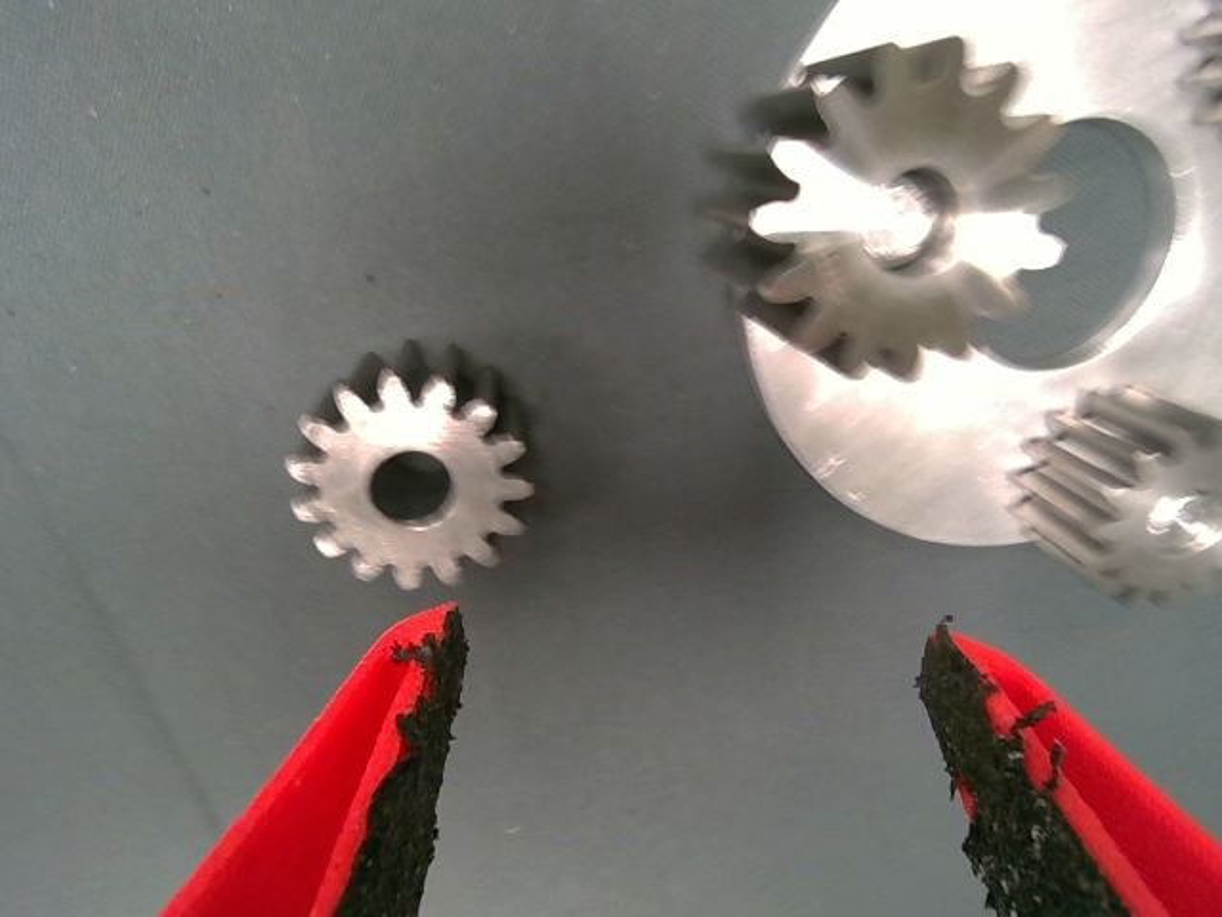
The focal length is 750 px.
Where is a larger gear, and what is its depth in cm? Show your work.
Location: (909, 228)
Edges: (749, 227), (1062, 191)
Span in pixels = sqrt((1062 - 749)^2 + (227 - 191)^2) = 315 px
Actual span ≈ 5.1 cm
Depth = focal length * actual span / span in pixels = 750 * 5.1 / 315 = 12.1 cm
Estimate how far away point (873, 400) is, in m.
0.168
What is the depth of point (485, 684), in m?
0.192
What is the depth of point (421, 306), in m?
0.152
